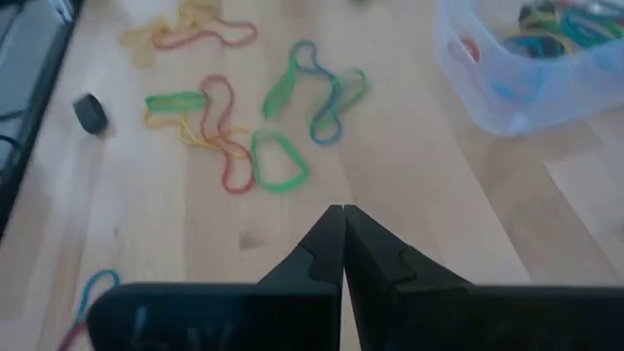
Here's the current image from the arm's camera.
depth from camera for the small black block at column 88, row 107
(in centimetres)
34.4 centimetres.
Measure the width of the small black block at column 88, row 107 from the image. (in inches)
1.0 inches.
